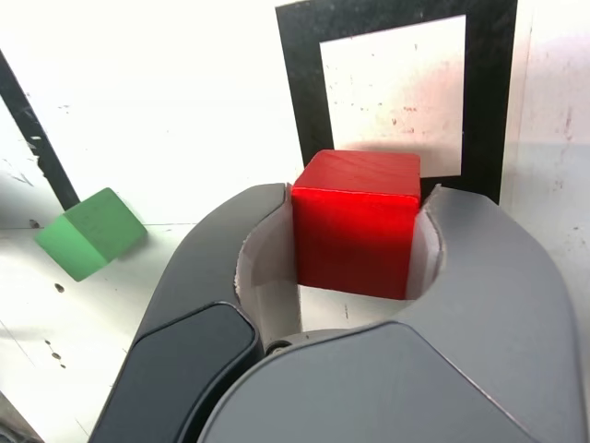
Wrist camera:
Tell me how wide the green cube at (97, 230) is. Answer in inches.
1.5
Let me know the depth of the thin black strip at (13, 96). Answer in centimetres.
22.5
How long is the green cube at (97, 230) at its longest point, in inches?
2.2
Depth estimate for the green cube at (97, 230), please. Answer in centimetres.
22.2
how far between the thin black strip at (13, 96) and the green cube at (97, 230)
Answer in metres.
0.101
